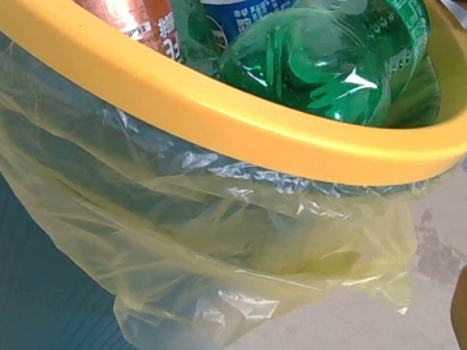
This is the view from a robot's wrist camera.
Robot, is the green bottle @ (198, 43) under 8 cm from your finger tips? No.
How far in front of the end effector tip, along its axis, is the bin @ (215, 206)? 6.0 cm.
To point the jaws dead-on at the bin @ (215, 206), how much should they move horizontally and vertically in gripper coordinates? 0.6 cm to the right, then 2.6 cm down.
